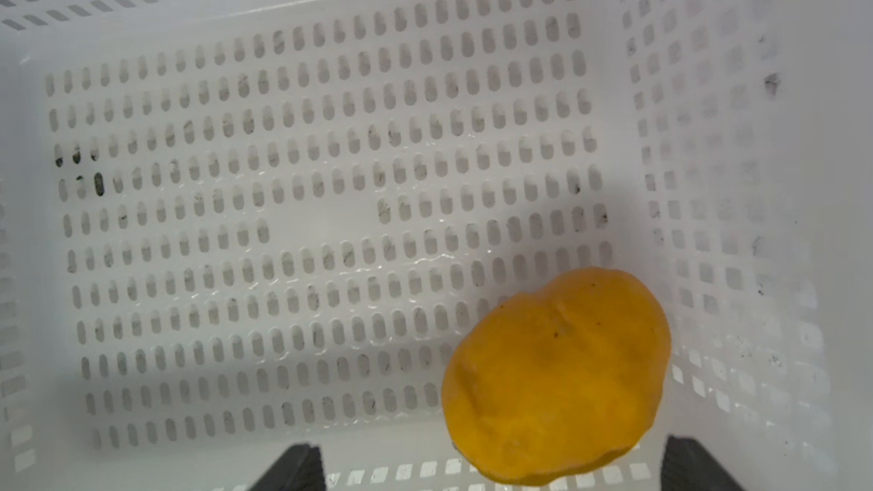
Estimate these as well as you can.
<question>If the camera panned left, would the basket @ (271,56)'s distance from the centre of the view grow?</question>
<answer>no</answer>
<question>With col = 1 - int(2 * x / width), which index would the basket @ (271,56) get, column 0 or column 1?</question>
<answer>column 1</answer>
